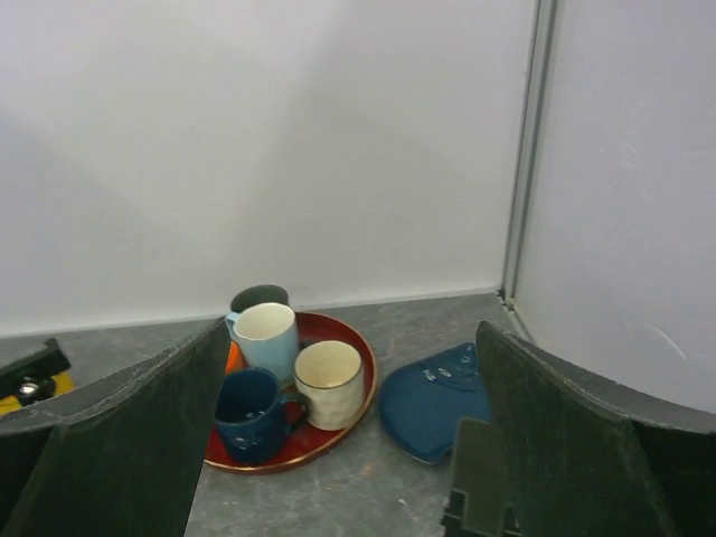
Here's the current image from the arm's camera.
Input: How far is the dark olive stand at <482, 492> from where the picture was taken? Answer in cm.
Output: around 38.7 centimeters
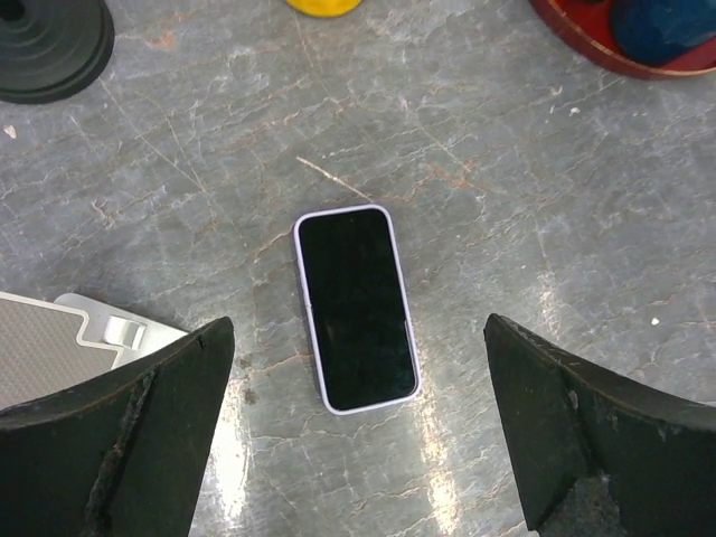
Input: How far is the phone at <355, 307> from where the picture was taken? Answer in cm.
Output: around 32.7 centimeters
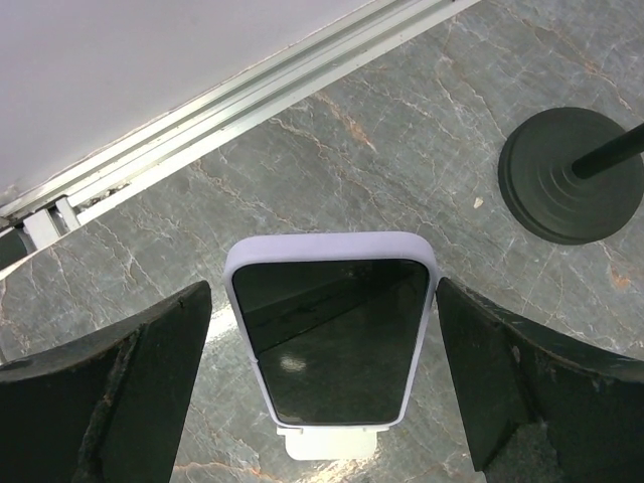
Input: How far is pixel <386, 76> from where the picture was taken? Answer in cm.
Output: around 33.1 centimeters
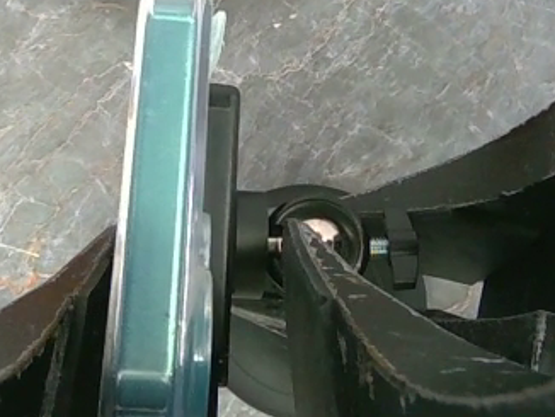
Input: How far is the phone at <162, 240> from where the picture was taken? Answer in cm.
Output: around 9.1 centimeters
